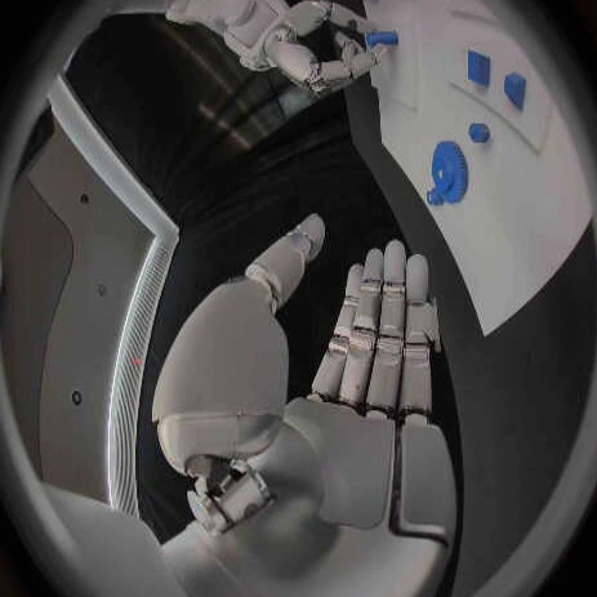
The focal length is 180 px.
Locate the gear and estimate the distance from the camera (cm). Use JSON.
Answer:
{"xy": [444, 168], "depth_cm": 13.1}

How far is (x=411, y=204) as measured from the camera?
28.3 cm

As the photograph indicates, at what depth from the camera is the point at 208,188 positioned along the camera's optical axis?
4.570ft

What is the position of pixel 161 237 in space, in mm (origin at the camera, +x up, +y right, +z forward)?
(468, -1320, 1355)

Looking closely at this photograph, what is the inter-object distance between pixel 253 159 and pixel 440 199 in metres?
1.43

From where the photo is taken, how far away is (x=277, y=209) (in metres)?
0.99

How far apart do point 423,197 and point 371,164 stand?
1.051 feet

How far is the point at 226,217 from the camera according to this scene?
1198mm

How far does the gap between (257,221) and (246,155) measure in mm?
571

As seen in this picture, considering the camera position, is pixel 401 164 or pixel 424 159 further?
pixel 401 164

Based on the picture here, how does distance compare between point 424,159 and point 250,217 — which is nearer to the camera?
point 424,159

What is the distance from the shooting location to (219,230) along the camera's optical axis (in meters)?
1.16

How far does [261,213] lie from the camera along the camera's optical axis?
1.04m

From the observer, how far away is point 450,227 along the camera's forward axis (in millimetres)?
170

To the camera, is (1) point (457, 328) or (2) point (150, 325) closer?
(1) point (457, 328)

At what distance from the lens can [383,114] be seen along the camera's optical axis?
24.9 cm

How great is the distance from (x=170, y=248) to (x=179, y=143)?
0.77m

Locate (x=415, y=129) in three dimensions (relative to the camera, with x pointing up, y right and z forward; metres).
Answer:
(0.195, 0.168, 0.172)
